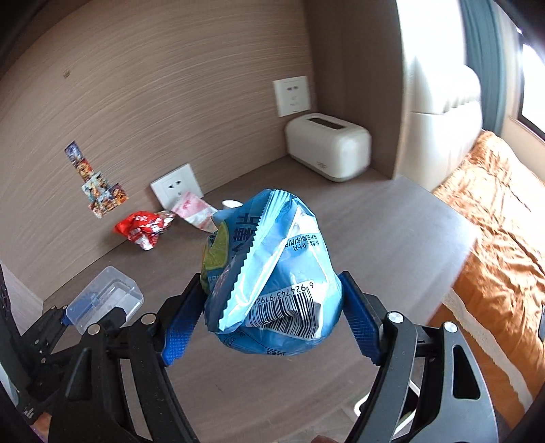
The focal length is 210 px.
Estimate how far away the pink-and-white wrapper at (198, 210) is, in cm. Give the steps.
Physical size ≈ 5.0 cm
Opposite edges: (190, 224), (205, 201)
Apparent size = √((205 − 190)² + (224 − 201)²) = 27 px
Depth = focal length × physical size ÷ apparent size = 210 × 5.0 ÷ 27 = 38.9 cm
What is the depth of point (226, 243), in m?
0.10
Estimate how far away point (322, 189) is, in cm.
37.6
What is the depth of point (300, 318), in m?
0.08
